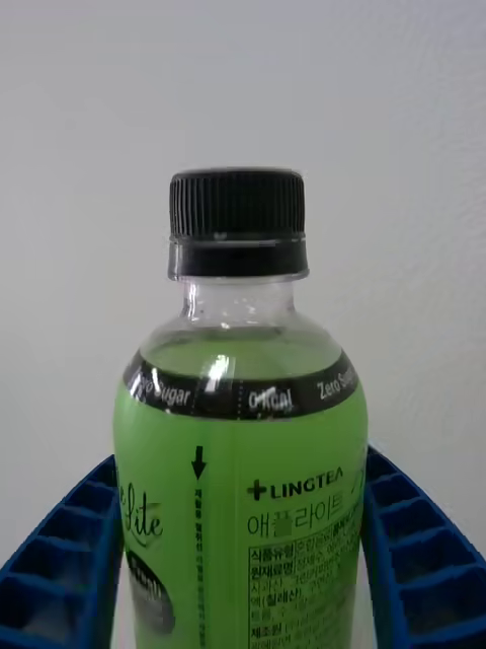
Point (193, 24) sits 26.7 centimetres from the camera.
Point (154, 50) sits 27.5 centimetres from the camera.
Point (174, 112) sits 27.4 centimetres from the camera.
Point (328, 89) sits 24.8 centimetres from the camera.
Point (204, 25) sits 26.5 centimetres from the camera.
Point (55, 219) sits 30.2 centimetres from the camera.
